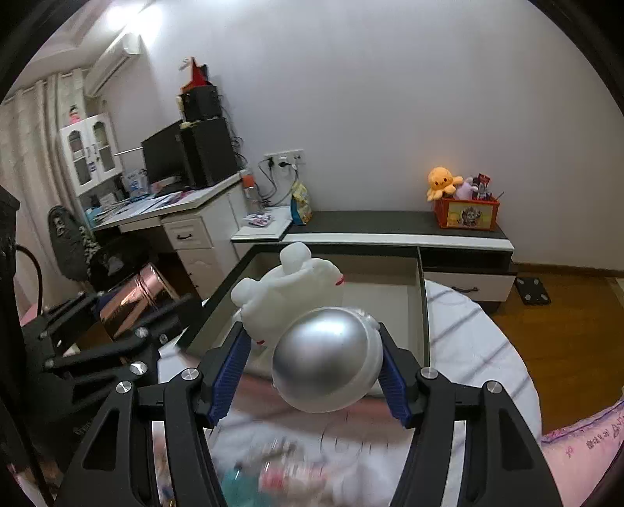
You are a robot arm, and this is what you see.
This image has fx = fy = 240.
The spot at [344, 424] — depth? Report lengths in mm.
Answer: Roughly 196 mm.
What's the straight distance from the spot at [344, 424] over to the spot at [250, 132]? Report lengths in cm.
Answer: Roughly 143.0 cm.
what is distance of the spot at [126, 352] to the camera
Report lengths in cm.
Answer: Roughly 8.2 cm.
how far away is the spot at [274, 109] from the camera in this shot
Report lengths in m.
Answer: Roughly 1.099 m.
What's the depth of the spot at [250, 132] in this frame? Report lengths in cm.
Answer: Roughly 121.0 cm.
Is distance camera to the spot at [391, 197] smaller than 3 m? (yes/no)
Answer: Yes.
